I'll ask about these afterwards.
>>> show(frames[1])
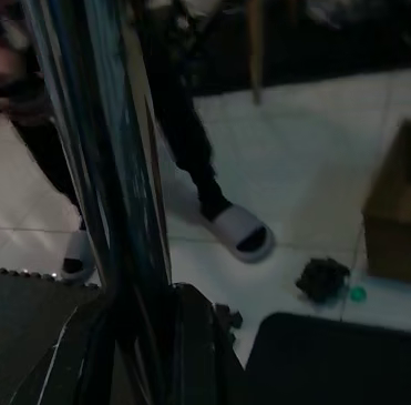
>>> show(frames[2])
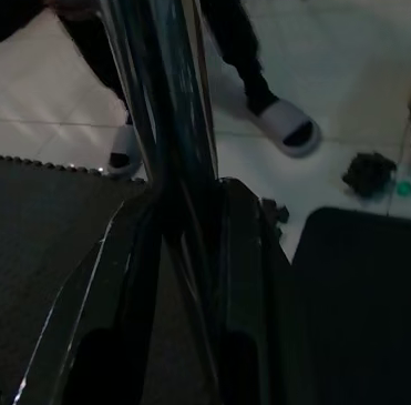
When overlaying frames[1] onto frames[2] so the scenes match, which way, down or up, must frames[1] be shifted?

up

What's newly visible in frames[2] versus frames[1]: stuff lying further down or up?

down

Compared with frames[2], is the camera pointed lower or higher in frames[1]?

higher

